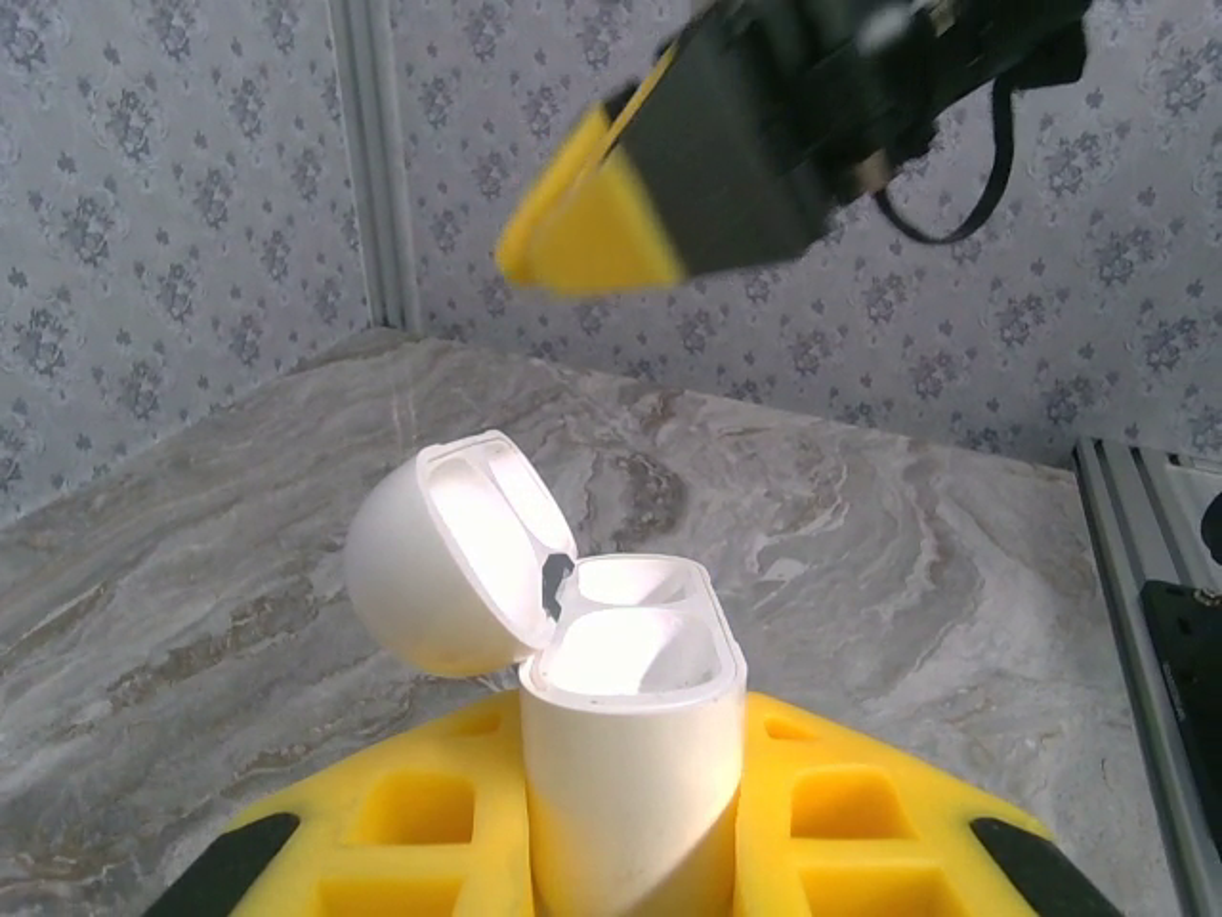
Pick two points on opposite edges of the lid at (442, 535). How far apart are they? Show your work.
Actual size ~ 2.0 cm
Endpoints: (397, 468), (523, 658)
Apparent size = sqrt((523 - 397)**2 + (658 - 468)**2) = 228 px
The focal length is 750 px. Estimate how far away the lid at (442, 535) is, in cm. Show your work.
Distance = focal length * actual size / apparent size = 750 * 2.0 / 228 = 6.6 cm
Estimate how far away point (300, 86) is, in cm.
69.6
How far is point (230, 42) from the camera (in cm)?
61.8
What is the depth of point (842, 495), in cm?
57.9
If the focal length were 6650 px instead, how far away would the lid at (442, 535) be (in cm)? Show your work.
Distance = focal length * actual size / apparent size = 6650 * 2.0 / 228 = 58.3 cm
